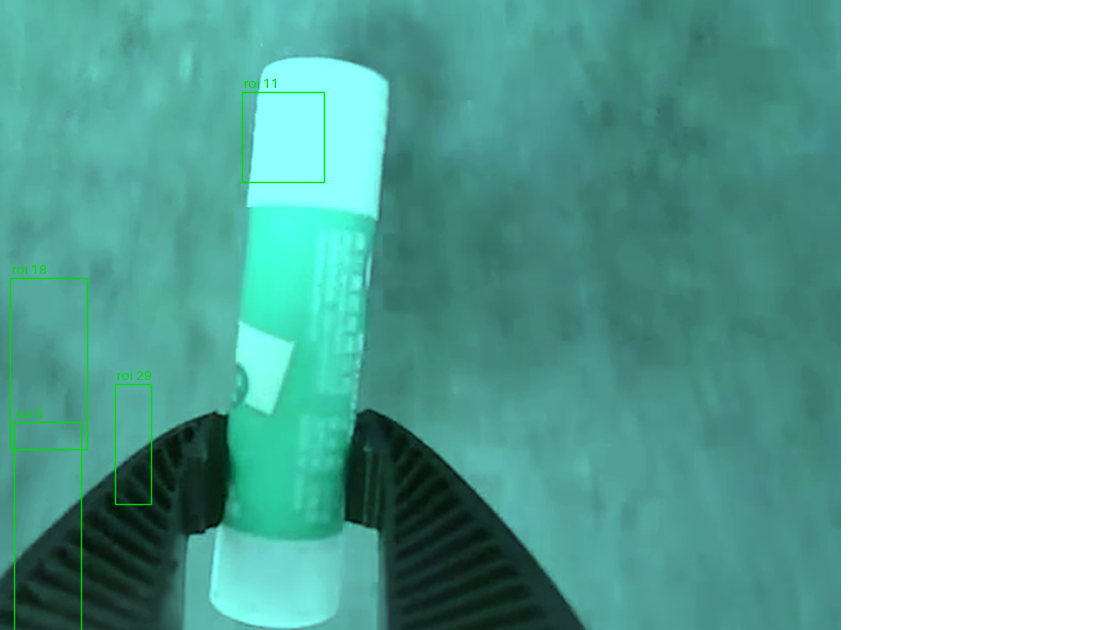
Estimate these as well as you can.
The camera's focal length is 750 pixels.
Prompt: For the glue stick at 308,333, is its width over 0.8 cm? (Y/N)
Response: Y.

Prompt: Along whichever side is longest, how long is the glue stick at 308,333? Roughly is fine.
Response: About 9 cm.

